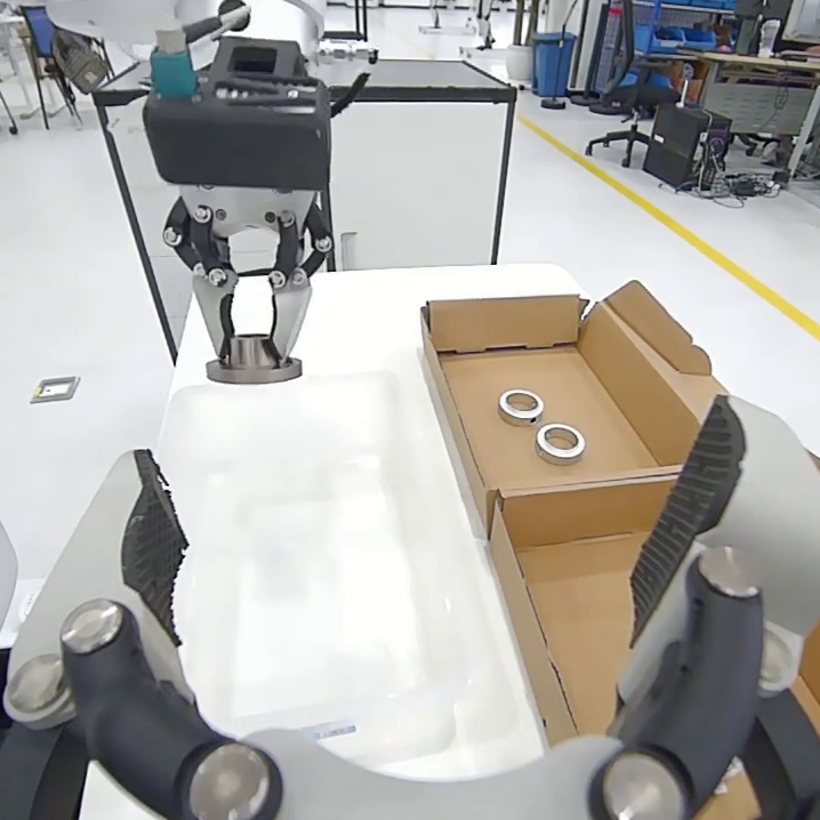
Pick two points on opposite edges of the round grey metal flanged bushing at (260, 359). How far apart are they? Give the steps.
Real size ≈ 4.4 cm
Opposite edges: (218, 359), (297, 359)
Size in pixels = 297 - 218 = 79 px
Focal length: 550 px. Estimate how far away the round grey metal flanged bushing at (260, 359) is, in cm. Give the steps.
Depth = focal length × real size / size in pixels = 550 × 4.4 / 79 = 30.6 cm
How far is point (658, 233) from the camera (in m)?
2.937
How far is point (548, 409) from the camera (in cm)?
63.3
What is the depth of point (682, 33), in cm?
452.6
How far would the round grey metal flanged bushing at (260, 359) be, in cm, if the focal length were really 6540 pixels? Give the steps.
Depth = focal length × real size / size in pixels = 6540 × 4.4 / 79 = 364.3 cm
